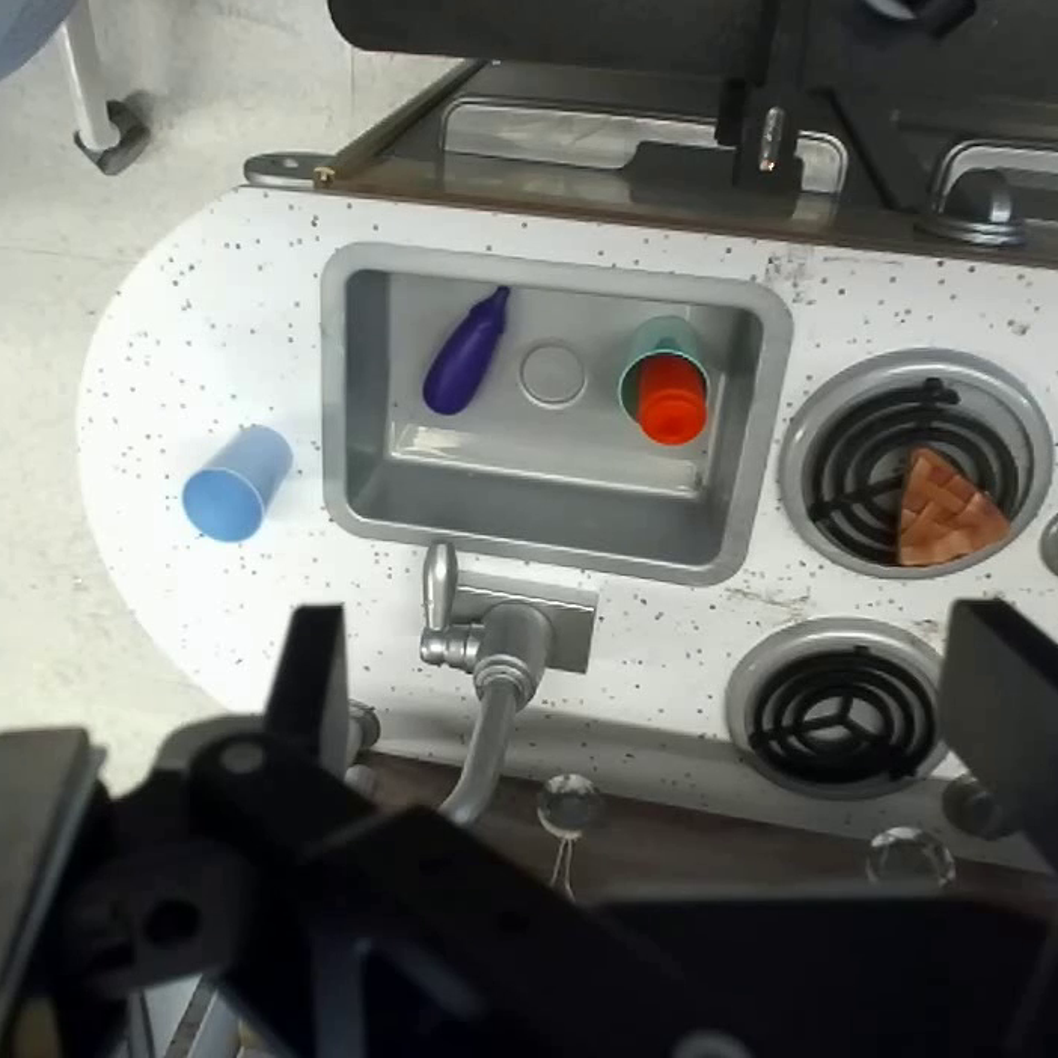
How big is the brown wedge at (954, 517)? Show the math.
Physical span ≈ 5.6 cm
Edge pixels: (951, 566), (958, 465)
Span in pixels = √((958 − 951)² + (566 − 465)²) = 101 px
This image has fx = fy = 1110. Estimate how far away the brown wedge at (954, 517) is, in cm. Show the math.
Depth = focal length × physical span / span in pixels = 1110 × 5.6 / 101 = 61.5 cm
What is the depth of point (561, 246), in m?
0.580
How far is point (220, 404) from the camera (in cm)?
67.7
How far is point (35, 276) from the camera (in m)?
1.418
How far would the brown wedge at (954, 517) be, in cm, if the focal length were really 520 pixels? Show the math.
Depth = focal length × physical span / span in pixels = 520 × 5.6 / 101 = 28.8 cm
